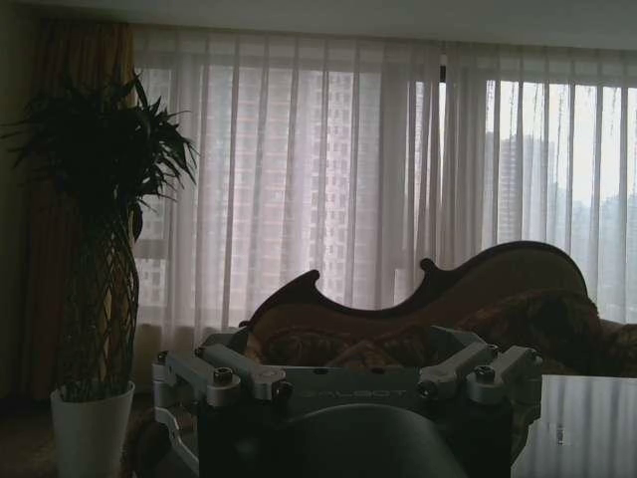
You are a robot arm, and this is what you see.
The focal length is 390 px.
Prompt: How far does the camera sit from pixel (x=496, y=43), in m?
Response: It's roughly 2.337 meters from the lens.

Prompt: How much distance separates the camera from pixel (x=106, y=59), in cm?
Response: Close to 227.7 centimeters.

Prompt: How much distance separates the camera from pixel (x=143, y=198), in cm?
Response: About 240.0 centimeters.

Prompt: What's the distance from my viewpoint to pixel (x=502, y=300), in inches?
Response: It's about 67.6 inches away.

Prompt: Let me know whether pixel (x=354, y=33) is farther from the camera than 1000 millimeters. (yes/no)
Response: yes

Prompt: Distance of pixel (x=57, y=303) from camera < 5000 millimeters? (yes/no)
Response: yes

